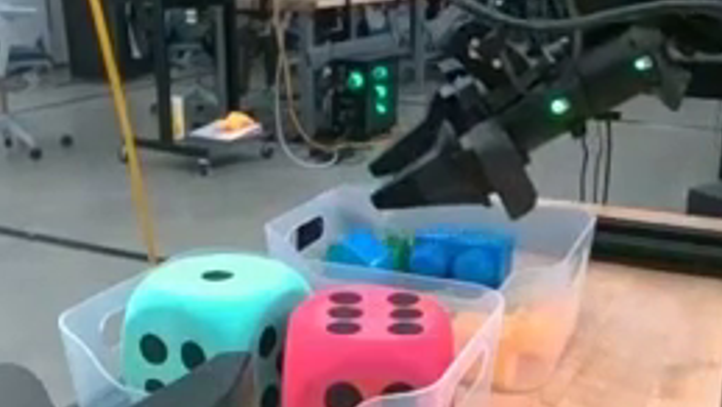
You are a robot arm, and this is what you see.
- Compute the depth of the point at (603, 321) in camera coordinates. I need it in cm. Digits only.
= 63.2
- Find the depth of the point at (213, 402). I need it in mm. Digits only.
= 89
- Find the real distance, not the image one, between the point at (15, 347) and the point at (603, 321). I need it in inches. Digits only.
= 83.8
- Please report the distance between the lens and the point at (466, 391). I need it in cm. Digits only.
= 43.5
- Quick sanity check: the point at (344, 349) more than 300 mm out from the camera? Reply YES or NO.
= YES
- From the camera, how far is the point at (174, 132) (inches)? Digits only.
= 175.8
